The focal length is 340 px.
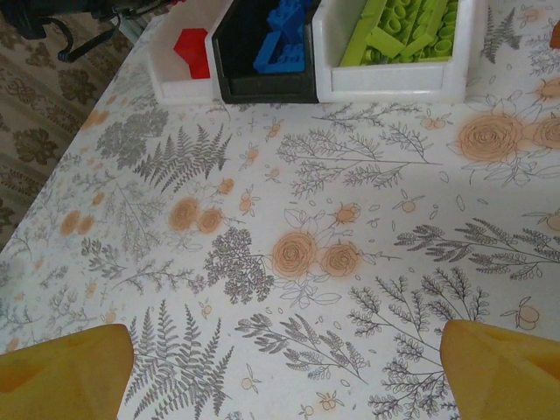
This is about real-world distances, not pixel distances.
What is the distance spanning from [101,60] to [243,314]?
0.657m

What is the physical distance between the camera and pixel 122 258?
0.385 m

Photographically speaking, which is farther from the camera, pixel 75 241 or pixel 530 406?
pixel 75 241

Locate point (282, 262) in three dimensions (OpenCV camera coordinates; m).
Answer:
(0.000, 0.044, 0.285)

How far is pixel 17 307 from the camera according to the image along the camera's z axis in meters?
0.440

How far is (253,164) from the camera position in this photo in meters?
0.353

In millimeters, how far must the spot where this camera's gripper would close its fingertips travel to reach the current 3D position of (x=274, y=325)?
178

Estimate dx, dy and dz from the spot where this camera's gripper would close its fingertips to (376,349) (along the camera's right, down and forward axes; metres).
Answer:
(0.060, 0.056, 0.129)

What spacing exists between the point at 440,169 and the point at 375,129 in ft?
0.233

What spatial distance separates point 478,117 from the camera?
0.261 meters

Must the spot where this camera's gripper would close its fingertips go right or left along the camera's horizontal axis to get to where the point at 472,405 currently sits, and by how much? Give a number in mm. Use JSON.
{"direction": "right", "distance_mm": 44}

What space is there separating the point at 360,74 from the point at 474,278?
0.177 meters

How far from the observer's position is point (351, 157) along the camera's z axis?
0.300 meters

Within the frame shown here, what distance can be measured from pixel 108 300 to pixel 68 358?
1.090ft

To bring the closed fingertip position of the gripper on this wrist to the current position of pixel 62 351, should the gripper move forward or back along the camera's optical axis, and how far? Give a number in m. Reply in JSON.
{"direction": "back", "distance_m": 0.019}

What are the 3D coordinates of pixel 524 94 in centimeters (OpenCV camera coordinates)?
(18.1, -8.6, 25.2)

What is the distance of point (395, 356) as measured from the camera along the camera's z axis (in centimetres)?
21.5

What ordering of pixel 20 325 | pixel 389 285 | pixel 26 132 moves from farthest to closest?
pixel 26 132 → pixel 20 325 → pixel 389 285

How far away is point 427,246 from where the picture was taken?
0.776 feet

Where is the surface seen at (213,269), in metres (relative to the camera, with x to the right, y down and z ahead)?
(-0.063, 0.055, 0.316)

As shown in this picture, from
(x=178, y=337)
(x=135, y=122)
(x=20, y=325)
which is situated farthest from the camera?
(x=135, y=122)

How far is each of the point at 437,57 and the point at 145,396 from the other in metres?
0.367

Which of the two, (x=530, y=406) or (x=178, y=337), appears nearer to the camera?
(x=530, y=406)

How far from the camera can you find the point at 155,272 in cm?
35.0

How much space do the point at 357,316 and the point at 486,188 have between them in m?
0.126

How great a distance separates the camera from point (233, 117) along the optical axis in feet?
1.330

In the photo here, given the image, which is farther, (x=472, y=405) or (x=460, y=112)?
(x=460, y=112)
